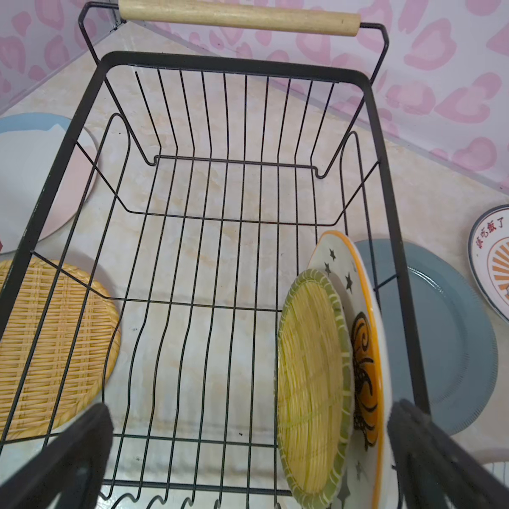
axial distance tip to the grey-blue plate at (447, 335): 21 centimetres
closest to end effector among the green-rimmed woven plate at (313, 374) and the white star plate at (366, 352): the white star plate
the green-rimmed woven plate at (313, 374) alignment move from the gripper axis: right by 5 centimetres; down by 8 centimetres
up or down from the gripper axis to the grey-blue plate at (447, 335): down
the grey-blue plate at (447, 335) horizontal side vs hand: right
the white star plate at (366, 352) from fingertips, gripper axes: right by 6 centimetres; down by 2 centimetres; forward by 5 centimetres
